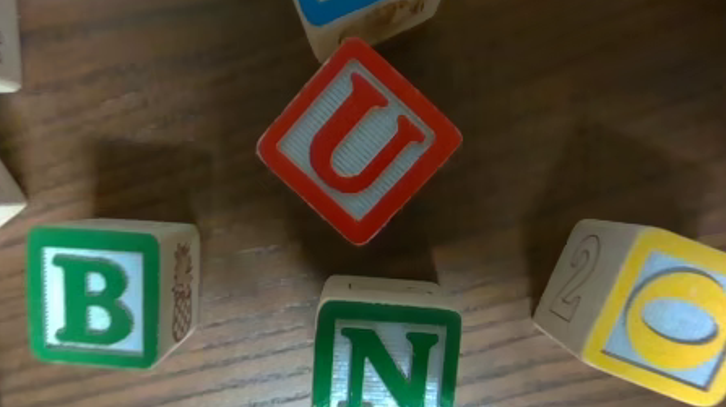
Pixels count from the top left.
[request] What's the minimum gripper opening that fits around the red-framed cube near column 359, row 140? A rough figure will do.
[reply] 3 centimeters
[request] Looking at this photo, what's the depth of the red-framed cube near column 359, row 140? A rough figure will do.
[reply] 10 centimeters
